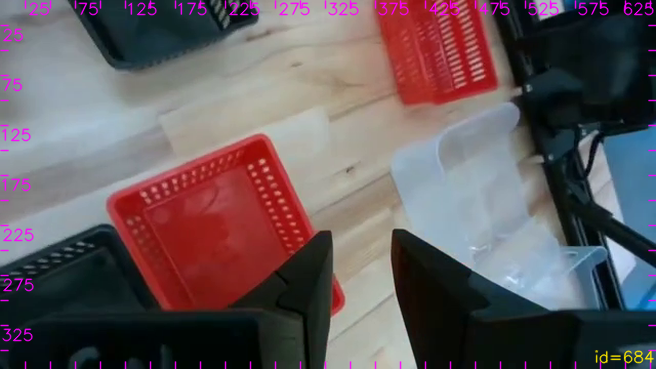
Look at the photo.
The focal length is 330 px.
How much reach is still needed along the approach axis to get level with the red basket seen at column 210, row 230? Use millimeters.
152 millimeters
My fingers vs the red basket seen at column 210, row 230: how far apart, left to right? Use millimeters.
112 millimeters to the left
